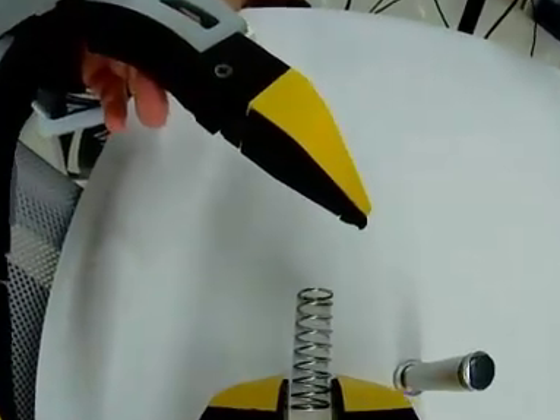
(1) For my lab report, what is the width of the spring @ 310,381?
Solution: Approx. 0.6 inches.
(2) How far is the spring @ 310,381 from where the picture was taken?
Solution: Approx. 4.7 inches.
